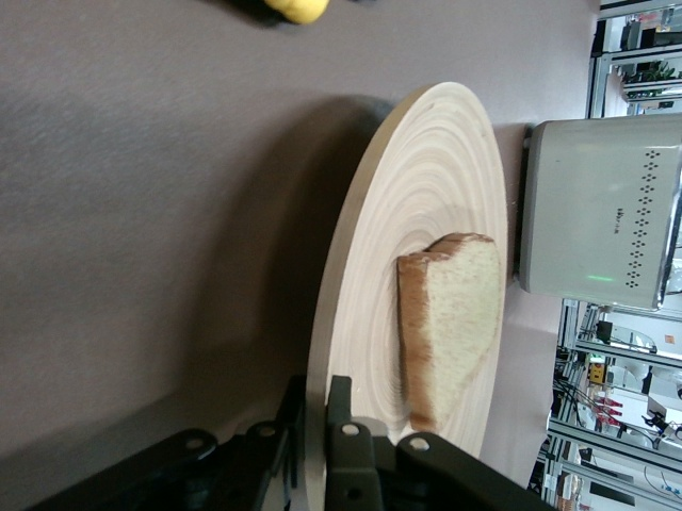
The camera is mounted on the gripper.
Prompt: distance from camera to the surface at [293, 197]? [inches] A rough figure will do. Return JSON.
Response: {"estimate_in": 8}

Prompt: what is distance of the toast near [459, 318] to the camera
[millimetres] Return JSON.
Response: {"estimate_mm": 284}

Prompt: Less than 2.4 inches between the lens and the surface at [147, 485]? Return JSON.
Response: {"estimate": false}

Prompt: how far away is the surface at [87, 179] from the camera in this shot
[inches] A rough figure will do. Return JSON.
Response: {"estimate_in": 5}

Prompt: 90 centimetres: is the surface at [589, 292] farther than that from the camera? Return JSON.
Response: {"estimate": false}

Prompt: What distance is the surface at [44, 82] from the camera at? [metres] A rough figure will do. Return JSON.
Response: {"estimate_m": 0.11}

